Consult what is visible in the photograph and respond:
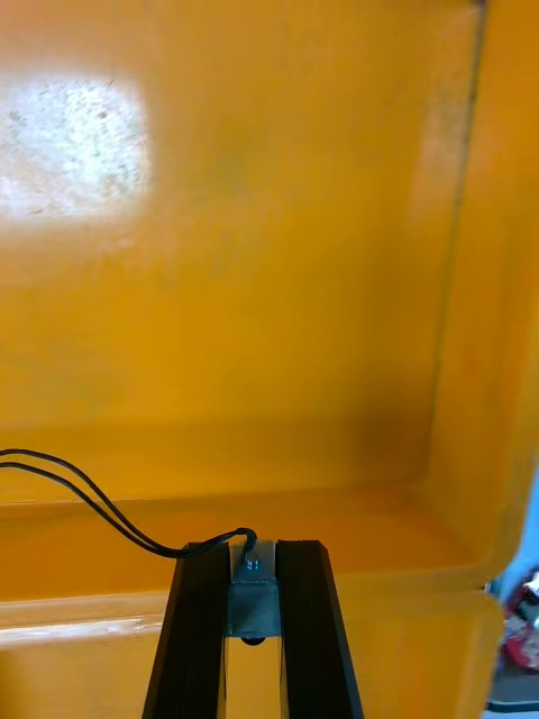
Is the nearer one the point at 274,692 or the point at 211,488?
the point at 211,488

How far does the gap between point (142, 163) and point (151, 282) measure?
0.058m

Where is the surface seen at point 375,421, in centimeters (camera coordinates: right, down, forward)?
(7.0, 4.4, 26.6)

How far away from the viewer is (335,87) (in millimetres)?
210

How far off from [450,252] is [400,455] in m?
0.126

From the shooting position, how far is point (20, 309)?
228 mm

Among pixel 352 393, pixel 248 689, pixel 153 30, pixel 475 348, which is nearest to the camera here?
pixel 153 30

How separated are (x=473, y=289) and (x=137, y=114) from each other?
0.610 feet

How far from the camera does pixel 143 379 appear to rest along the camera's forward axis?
24.6 centimetres

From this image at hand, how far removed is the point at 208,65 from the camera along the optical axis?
20.3cm

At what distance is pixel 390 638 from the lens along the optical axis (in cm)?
32.2

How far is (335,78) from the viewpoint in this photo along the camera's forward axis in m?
0.209

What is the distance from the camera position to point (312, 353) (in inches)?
9.84

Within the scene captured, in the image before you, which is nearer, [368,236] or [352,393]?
[368,236]

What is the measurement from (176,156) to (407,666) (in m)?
0.375

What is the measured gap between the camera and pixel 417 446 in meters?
0.274

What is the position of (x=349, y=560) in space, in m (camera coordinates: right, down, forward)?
(0.047, 0.109, 0.227)

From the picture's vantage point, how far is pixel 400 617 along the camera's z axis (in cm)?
22.7

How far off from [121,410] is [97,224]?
102 mm

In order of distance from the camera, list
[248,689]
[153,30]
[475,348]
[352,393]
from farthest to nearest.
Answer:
[248,689]
[352,393]
[475,348]
[153,30]

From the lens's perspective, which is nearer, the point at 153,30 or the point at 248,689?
the point at 153,30

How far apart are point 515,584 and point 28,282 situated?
0.377 meters

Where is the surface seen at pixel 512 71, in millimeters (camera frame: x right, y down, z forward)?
(114, -124, 195)
